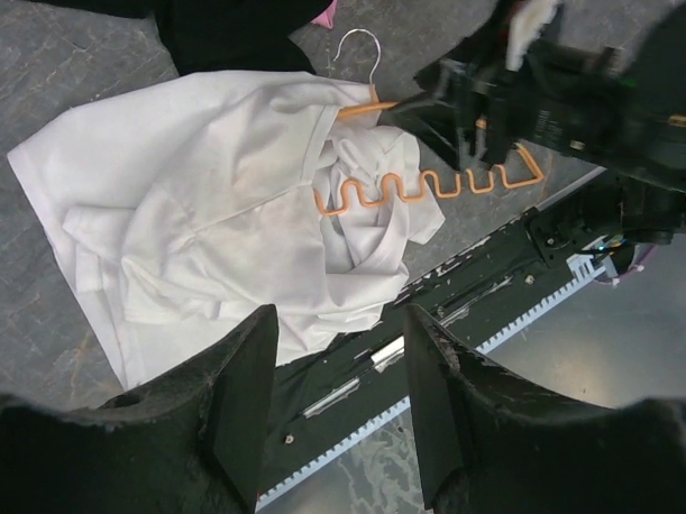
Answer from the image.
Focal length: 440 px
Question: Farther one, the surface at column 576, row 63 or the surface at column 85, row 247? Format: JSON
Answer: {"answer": "surface at column 85, row 247"}

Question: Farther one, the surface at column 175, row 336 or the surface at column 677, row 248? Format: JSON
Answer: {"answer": "surface at column 677, row 248"}

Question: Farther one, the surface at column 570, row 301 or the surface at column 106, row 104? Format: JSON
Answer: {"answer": "surface at column 570, row 301"}

